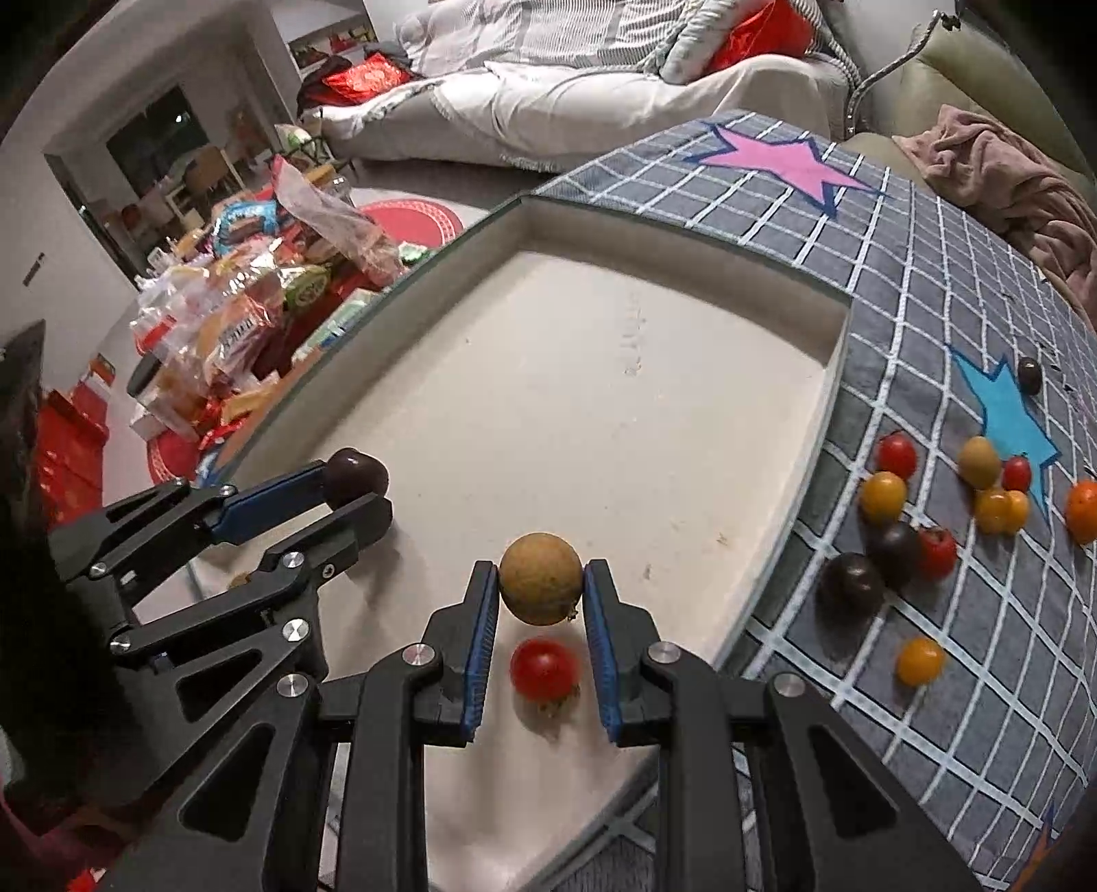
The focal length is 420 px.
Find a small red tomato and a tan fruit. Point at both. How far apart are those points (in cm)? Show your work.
Small red tomato: pixel (544, 670), depth ≈ 11.7 cm
Tan fruit: pixel (540, 578), depth ≈ 11.2 cm
Gap across the image ≈ 3.1 cm
Depth gap = 11.7 − 11.2 = 0.5 cm
Distance = √(gap across the image² + depth gap²) = √(3.1² + 0.5²) = 3.1 cm
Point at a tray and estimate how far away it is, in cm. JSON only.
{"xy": [618, 385], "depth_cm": 18.4}
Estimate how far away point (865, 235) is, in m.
0.217
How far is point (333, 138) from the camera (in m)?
1.629
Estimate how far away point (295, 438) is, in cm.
19.1
